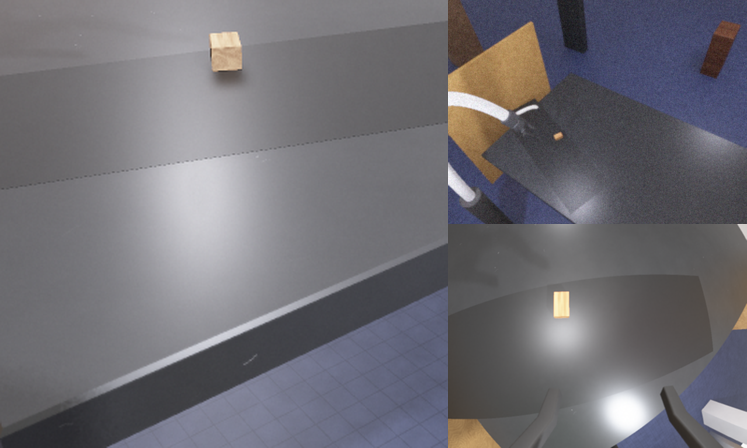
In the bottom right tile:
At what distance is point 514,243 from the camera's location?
20.7 centimetres

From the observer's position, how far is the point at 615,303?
0.806 ft

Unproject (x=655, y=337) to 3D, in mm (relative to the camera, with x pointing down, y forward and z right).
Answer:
(3, 262, 110)

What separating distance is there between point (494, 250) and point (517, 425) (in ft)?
1.077

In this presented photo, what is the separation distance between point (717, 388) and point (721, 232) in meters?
1.505

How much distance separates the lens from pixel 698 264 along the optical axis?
307 mm

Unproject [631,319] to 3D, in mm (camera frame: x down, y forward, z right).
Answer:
(-29, 251, 59)

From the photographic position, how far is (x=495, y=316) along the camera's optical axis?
20.0 cm

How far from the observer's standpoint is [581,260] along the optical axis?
0.769ft

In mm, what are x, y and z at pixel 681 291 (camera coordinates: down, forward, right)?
(-100, 283, 188)

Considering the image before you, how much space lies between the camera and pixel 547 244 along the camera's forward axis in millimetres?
221

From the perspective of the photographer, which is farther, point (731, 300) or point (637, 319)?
point (731, 300)

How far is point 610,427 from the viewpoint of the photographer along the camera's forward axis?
0.239 meters

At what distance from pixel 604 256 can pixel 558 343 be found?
7.00 inches

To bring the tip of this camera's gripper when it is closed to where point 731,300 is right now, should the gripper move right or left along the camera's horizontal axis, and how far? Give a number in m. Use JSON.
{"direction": "right", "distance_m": 0.452}

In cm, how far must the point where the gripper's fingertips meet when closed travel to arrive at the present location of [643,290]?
21.8

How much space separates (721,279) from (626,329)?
406 millimetres

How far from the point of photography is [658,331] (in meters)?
0.264

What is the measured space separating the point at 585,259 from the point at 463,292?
24.0 cm

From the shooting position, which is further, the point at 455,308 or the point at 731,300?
the point at 731,300

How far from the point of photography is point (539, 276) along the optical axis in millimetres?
218

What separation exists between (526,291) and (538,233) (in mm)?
123

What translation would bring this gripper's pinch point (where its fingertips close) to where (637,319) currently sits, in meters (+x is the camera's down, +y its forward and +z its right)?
(-0.070, 0.156, 0.060)
